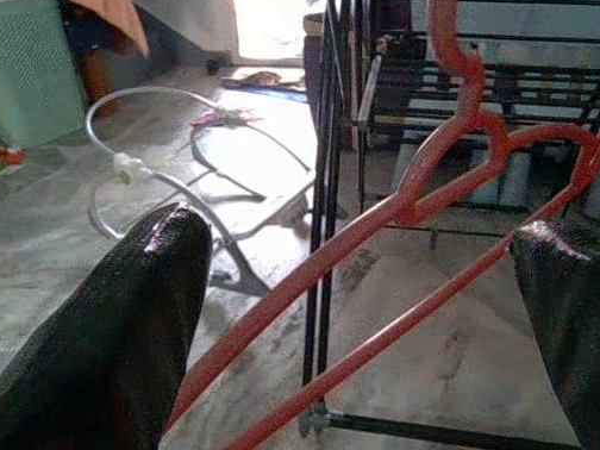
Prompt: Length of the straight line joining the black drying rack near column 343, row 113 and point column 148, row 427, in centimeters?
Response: about 75.0 centimetres

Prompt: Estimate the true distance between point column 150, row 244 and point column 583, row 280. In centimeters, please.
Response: about 7.1 centimetres

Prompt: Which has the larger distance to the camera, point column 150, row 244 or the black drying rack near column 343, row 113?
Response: the black drying rack near column 343, row 113

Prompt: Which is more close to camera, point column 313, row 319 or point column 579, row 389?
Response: point column 579, row 389

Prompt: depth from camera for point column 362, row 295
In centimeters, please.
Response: about 119.4 centimetres

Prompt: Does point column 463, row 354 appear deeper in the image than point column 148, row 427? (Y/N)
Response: Y

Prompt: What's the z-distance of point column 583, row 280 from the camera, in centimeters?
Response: about 7.6 centimetres

